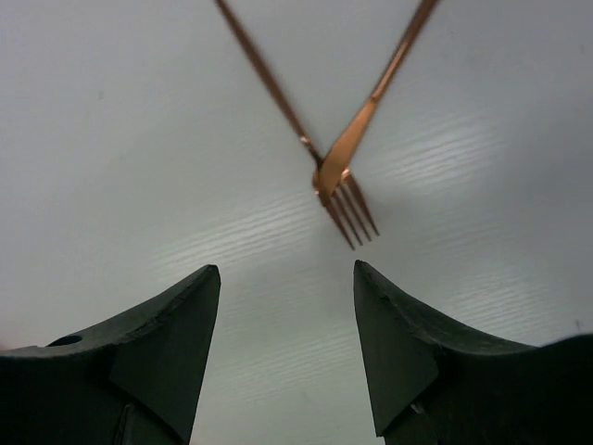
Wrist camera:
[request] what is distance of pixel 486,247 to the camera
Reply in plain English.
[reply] Pixel 486,247 has a depth from the camera of 22.9 centimetres.
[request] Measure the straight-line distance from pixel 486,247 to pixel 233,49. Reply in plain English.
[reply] The estimated distance from pixel 233,49 to pixel 486,247 is 21.7 centimetres.
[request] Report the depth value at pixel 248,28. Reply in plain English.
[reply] In this image, the depth of pixel 248,28 is roughly 25.4 centimetres.
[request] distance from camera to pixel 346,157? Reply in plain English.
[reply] From where the picture was taken, pixel 346,157 is about 24.4 centimetres away.
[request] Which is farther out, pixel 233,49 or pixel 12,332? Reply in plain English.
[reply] Of pixel 233,49 and pixel 12,332, the more distant from the viewpoint is pixel 12,332.
